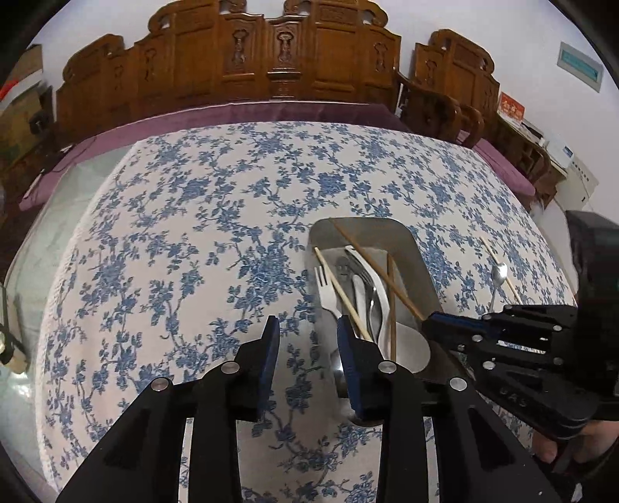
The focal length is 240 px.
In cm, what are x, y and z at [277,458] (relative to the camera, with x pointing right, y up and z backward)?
(-2.8, -17.8, -16.2)

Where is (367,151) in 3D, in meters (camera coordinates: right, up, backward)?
(0.128, 0.245, -0.471)

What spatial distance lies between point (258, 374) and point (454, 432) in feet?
0.222

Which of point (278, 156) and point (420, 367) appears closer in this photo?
point (420, 367)

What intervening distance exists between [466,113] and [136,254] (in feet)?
3.642

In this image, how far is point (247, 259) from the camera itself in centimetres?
28.0

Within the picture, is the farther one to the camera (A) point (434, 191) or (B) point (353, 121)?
(B) point (353, 121)

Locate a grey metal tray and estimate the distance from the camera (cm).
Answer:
[418, 255], 25.1 cm

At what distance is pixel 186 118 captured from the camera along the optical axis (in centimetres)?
80.1

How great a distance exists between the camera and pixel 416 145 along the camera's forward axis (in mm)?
536

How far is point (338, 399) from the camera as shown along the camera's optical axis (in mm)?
199

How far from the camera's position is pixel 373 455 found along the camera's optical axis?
0.166m

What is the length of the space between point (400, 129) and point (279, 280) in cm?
95.0

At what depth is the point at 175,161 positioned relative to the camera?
0.402 metres

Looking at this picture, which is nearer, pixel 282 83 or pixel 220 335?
pixel 220 335

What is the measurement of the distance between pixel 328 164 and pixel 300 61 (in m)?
0.900

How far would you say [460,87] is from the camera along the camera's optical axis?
0.921 meters

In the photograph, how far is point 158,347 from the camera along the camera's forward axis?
20.7 cm
